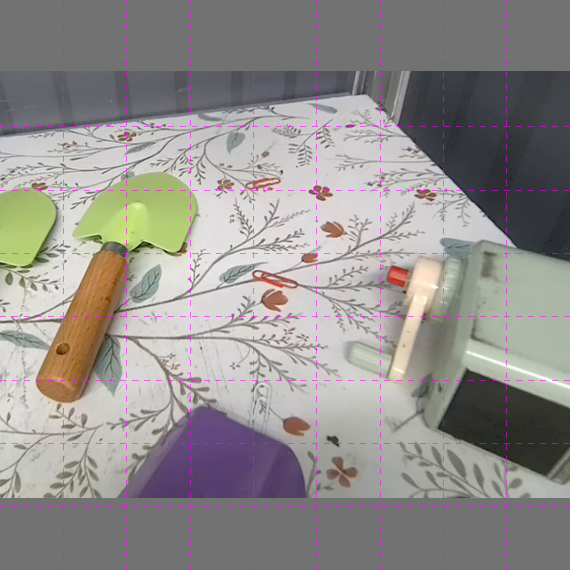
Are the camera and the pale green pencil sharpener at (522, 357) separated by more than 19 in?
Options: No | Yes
No

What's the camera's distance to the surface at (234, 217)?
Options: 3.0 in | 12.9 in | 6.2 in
12.9 in

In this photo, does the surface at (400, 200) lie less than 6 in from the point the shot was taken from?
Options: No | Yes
No

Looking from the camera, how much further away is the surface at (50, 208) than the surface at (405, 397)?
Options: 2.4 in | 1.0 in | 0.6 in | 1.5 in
2.4 in

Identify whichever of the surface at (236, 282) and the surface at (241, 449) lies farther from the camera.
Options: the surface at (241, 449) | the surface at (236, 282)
the surface at (236, 282)

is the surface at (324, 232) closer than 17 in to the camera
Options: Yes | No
Yes

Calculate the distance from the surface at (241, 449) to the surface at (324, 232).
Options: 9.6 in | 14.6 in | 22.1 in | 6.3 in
6.3 in

